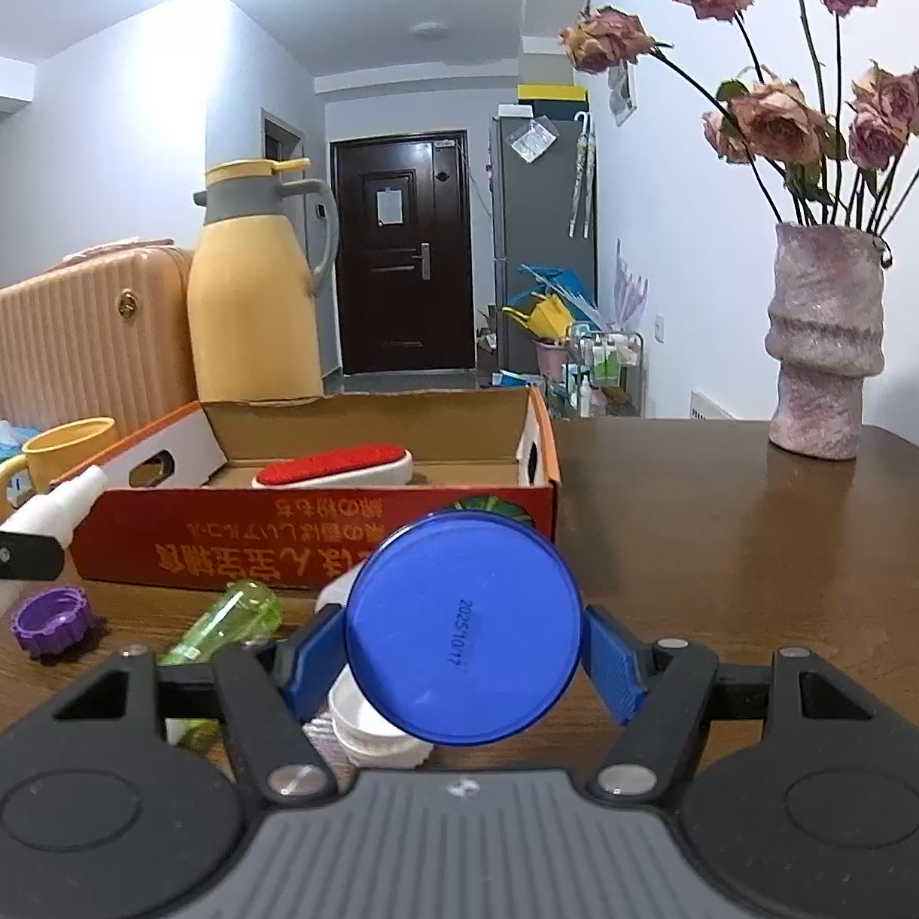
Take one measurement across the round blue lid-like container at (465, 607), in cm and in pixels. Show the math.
Physical size: about 5.9 cm
Edge pixels: (464, 511), (464, 745)
Apparent size = 745 - 511 = 234 px
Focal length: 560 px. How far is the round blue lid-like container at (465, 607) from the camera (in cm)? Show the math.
Depth = focal length * physical size / apparent size = 560 * 5.9 / 234 = 14.1 cm
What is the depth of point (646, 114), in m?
1.612
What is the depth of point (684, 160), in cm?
135.4
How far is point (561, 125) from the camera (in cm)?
255.0
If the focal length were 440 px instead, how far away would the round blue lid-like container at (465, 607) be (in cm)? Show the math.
Depth = focal length * physical size / apparent size = 440 * 5.9 / 234 = 11.1 cm
